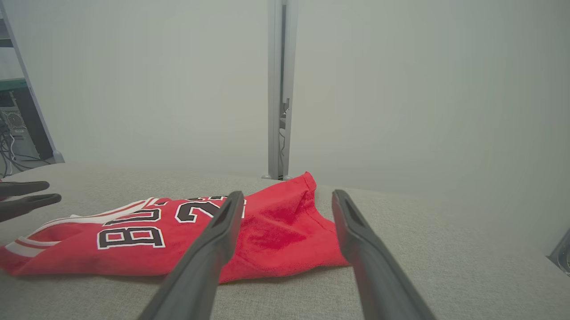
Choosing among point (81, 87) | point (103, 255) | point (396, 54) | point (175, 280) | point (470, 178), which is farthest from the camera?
point (81, 87)

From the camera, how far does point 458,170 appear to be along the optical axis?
65.1 cm

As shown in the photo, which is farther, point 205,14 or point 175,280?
point 205,14

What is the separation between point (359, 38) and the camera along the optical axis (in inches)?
22.71

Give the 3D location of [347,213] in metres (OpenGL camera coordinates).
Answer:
(0.025, -0.021, -0.087)

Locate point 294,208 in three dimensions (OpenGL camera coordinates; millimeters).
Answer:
(16, -71, -320)

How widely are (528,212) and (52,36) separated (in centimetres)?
165.8

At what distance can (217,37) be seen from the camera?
630mm

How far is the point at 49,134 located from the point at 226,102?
31.98 inches

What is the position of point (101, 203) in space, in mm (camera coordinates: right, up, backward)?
(-286, -69, -342)

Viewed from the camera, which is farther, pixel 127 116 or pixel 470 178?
pixel 127 116

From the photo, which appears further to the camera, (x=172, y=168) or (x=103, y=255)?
(x=172, y=168)

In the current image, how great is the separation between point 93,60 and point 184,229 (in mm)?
836

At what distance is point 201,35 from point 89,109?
0.543 metres

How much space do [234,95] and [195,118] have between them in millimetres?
164

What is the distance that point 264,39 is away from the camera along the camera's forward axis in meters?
0.613

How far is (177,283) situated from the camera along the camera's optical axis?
0.058 metres

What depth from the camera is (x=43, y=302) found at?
0.194 meters

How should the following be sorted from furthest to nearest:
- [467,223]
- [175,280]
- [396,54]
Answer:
1. [396,54]
2. [467,223]
3. [175,280]

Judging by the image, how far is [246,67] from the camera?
25.60 inches

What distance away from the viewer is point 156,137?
0.801 metres

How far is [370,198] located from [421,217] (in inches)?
3.45

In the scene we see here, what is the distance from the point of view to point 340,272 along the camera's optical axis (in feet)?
0.795
